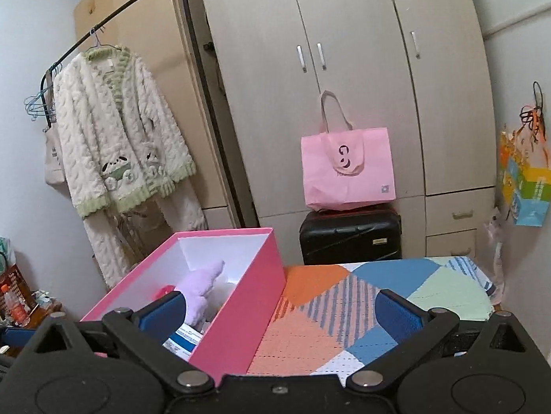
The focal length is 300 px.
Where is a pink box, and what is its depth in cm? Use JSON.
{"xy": [252, 290], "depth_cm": 38.5}
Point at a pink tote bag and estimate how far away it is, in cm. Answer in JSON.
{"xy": [348, 172], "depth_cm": 98.1}
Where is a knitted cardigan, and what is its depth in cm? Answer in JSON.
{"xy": [124, 149], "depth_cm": 95.1}
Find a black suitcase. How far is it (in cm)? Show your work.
Location: (364, 233)
Endpoints: (299, 238), (401, 230)
Apparent span = √((401 - 299)² + (238 - 230)²) = 102 px
Actual span ≈ 35.2 cm
Depth = focal length · actual span / apparent span = 300 · 35.2 / 102 = 103.5 cm
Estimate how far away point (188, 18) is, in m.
0.738
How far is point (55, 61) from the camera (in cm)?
110.5
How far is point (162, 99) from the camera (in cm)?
108.8
